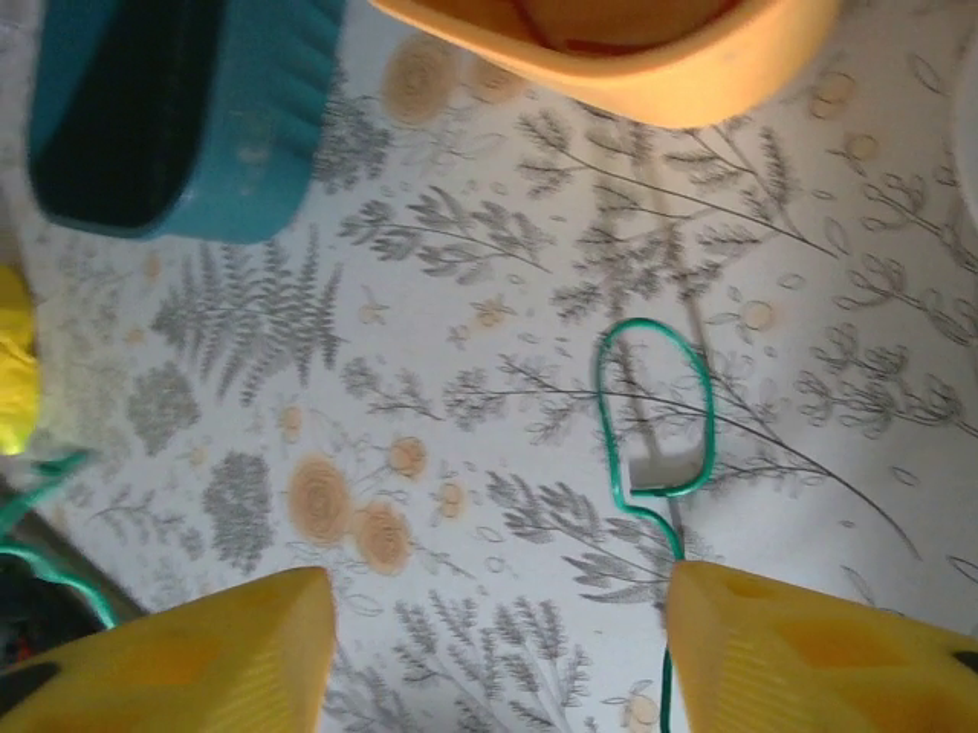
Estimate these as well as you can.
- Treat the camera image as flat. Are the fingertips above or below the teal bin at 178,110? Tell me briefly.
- The fingertips appear below the teal bin at 178,110 in the camera image.
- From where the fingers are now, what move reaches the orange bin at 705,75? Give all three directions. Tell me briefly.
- Head 50 millimetres to the right, 75 millimetres up and 88 millimetres forward.
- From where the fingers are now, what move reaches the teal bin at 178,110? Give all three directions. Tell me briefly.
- Head 181 millimetres to the left, 61 millimetres up and 304 millimetres forward.
